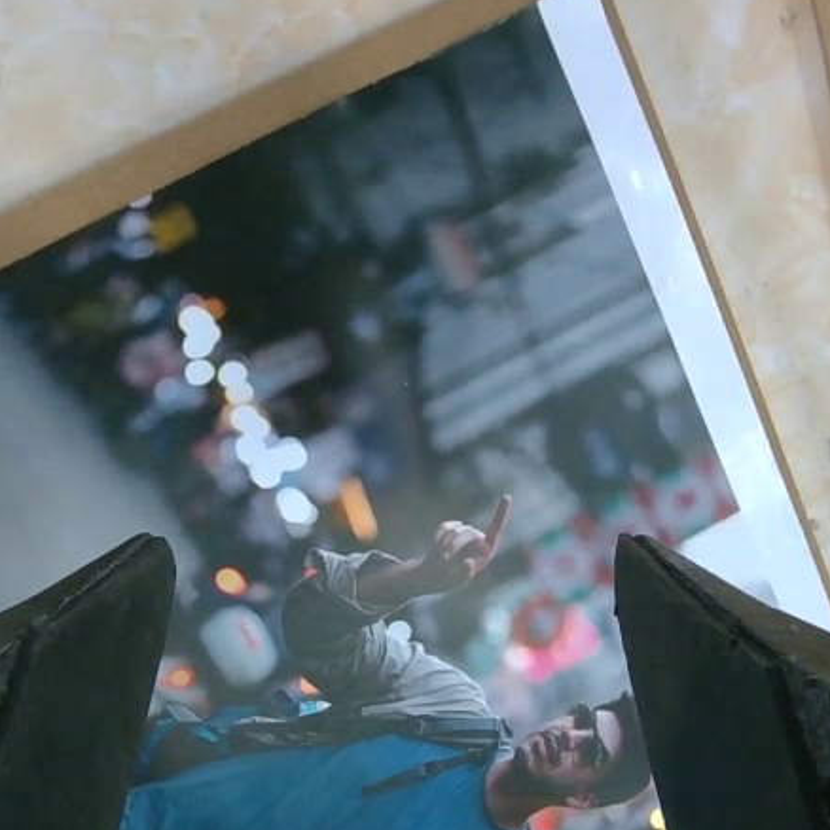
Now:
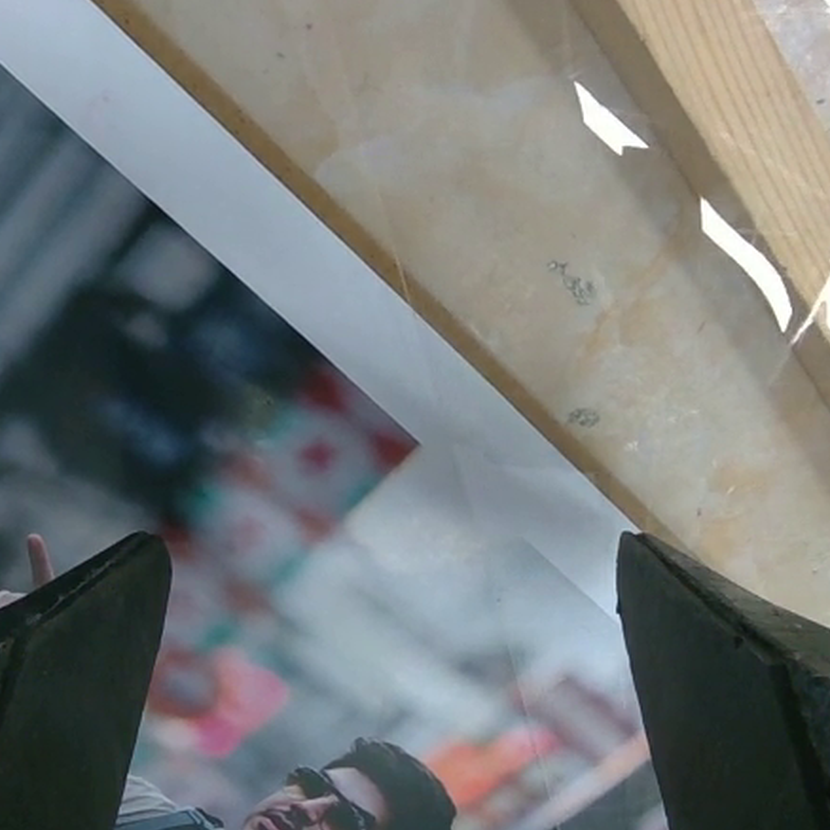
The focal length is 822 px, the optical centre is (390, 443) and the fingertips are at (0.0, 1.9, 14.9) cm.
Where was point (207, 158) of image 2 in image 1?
[706, 326]
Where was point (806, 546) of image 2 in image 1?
out of view
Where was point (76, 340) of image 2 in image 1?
[594, 391]
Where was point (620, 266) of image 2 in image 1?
out of view
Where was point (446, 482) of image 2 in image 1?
[744, 535]
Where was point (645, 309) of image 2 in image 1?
out of view
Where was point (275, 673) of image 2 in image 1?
[598, 630]
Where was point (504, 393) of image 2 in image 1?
[790, 495]
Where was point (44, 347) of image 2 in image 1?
[575, 389]
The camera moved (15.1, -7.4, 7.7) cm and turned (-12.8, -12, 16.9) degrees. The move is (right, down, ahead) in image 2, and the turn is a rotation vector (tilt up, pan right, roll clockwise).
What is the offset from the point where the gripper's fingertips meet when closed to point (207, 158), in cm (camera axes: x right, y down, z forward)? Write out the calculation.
Same point in image 1: (706, 326)
Lens distortion: small
Corrected for the turn = (706, 326) rotated by (12.8, 12, -16.9) degrees = (868, -30)
Parallax in x = 868 - 207 = 661 px
Pixels from centre = 868 - 390 = 478 px
Depth = (focal length · move right - pixels from centre · move ahead) / parallax = (822 · 15.1 - 478 · 7.7) / 661 = (12412.2 - 3680.6) / 661 = 8731.6 / 661 = 13.2 cm
Right of the camera = (x - centre x) · depth / focal length = (207 - 390) · 13.2 / 822 = -2.9 cm
Down from the camera = (y - centre y) · depth / focal length = (158 - 443) · 13.2 / 822 = -4.6 cm
Offset = (right, down, depth) - fingertips = (-2.9, -4.6, 13.2) - (0.0, 1.9, 14.9) = (-2.9, -6.5, -1.7) cm
If I closed now, would that point be between the fingertips? no
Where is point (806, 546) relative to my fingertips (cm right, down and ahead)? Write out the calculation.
Same point in image 1: out of view, so can't triangulate
Estimated depth ≈ 16.5 cm
Right of the camera = (x - centre x) · depth / focal length = (806 - 390) · 16.5 / 822 = 8.4 cm
Down from the camera = (y - centre y) · depth / focal length = (546 - 443) · 16.5 / 822 = 2.1 cm
Offset = (right, down, depth) - fingertips = (8.4, 2.1, 16.5) - (0.0, 1.9, 14.9) = (8.4, 0.2, 1.6) cm
If I closed now, would that point be between the fingertips? no
